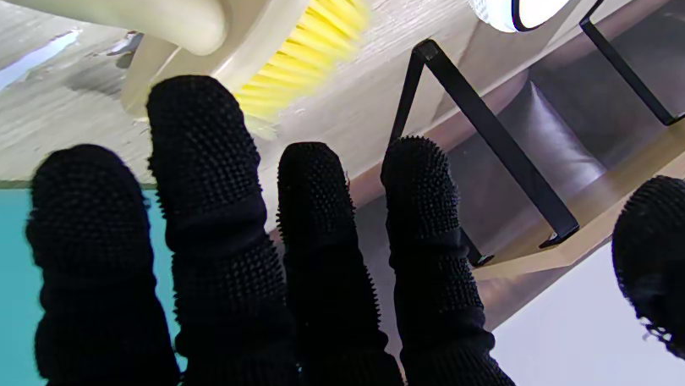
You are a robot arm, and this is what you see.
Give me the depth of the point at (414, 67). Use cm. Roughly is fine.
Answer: The point at (414, 67) sits about 33 cm away.
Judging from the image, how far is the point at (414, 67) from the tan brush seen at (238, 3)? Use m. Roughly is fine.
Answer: Looks like 0.21 m.
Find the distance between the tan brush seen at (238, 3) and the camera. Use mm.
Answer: Around 136 mm.
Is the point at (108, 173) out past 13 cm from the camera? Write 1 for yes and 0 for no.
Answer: 0
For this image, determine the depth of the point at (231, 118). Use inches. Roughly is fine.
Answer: Looks like 3 in.
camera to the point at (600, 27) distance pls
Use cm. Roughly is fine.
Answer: Around 55 cm.
